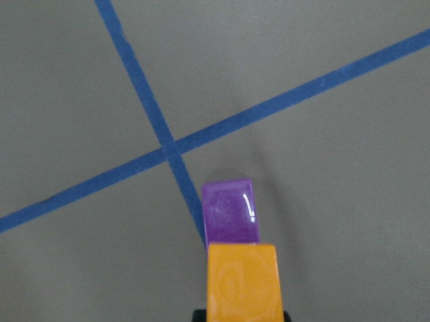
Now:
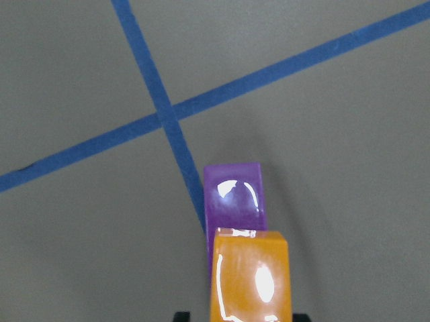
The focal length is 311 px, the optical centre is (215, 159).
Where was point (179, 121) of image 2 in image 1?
[181, 154]
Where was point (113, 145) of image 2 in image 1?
[124, 178]
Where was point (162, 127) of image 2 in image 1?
[166, 161]
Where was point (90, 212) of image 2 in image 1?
[105, 238]
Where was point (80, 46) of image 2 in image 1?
[91, 89]
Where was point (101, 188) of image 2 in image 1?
[114, 217]
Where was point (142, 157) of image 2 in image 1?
[150, 188]
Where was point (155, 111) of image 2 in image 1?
[160, 146]
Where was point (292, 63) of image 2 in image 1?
[283, 99]
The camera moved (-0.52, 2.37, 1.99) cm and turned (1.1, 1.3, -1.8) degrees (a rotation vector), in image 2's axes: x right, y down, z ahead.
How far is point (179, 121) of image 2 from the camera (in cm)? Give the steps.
Match in image 1: (181, 154)
Lens distortion: small
Without the rotation = (181, 154) rotated by (-1.1, -1.3, 1.8) degrees = (174, 159)
Disparity in y = 159 - 121 = 38 px
Pixels from centre = 159 - 159 = 0 px
Depth = (focal length × move down - pixels from centre × move ahead) / disparity = (311 × 2.37 - 0 × 1.99) / 38 = (737.07 - 0) / 38 = 737.07 / 38 = 19.4 cm
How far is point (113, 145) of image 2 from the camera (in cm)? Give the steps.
Match in image 1: (124, 178)
Lens distortion: small
Without the rotation = (124, 178) rotated by (-1.1, -1.3, 1.8) degrees = (116, 181)
Disparity in y = 181 - 145 = 36 px
Pixels from centre = 181 - 159 = 22 px
Depth = (focal length × move down - pixels from centre × move ahead) / disparity = (311 × 2.37 - 22 × 1.99) / 36 = (737.07 - 43.78) / 36 = 693.29 / 36 = 19.3 cm
